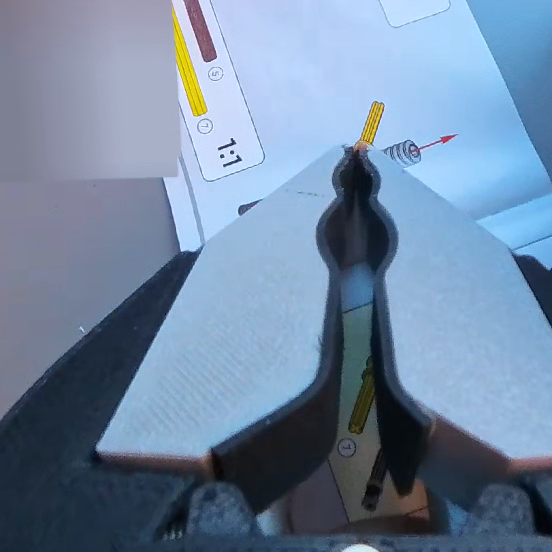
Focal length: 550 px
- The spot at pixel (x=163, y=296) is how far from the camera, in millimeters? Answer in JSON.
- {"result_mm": 92}
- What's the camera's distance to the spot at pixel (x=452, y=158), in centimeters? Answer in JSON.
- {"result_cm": 14.3}
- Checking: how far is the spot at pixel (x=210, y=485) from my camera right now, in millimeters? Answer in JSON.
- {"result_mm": 67}
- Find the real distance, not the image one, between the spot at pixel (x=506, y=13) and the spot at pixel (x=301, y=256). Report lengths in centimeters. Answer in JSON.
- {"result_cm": 10.8}
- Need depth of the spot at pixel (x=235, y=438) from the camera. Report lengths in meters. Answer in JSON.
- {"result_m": 0.070}
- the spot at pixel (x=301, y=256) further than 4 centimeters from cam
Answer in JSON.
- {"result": true}
